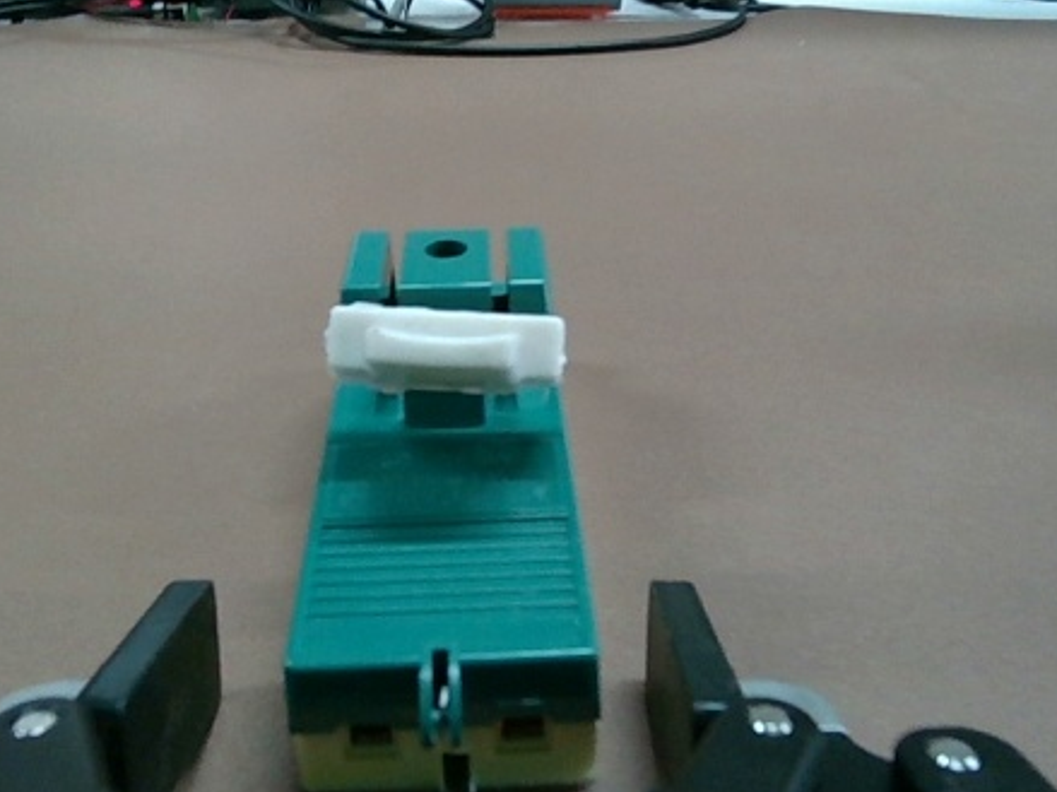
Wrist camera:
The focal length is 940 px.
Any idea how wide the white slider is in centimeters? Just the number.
1.2
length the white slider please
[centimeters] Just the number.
3.9
